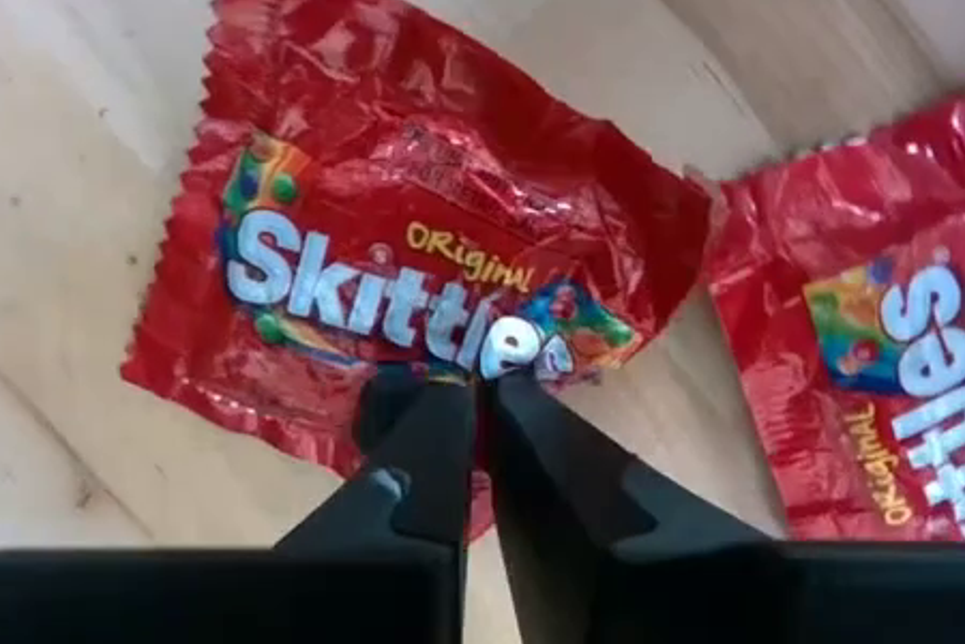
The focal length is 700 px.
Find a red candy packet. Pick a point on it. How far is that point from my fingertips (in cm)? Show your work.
Where the fingertips would meet: pixel (493, 407), depth ≈ 10.9 cm
Red candy packet: pixel (412, 205), depth ≈ 10.1 cm
Forward = object depth − fingertip depth = 10.1 − 10.9 = -0.8 cm
Right of the fingertips ≈ -1.2 cm
Down from the fingertips ≈ -3.0 cm
Straight-line distance = √(forward² + right² + down²) = √((-0.8)² + (-1.2)² + (-3.0)²) = 3.3 cm
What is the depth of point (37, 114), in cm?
10.8
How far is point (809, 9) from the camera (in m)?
0.097
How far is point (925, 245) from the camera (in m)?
0.096
